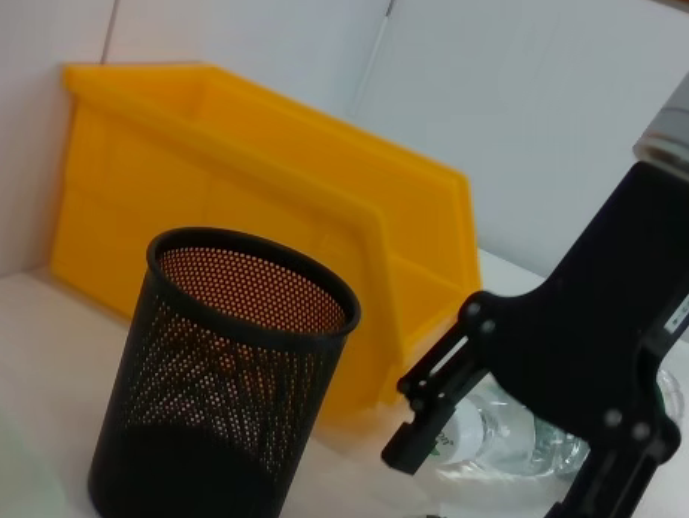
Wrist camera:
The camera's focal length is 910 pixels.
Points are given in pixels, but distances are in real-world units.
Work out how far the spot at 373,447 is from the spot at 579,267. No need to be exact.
187 mm.

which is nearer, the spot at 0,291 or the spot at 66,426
The spot at 66,426.

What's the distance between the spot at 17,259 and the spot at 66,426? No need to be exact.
140 mm.

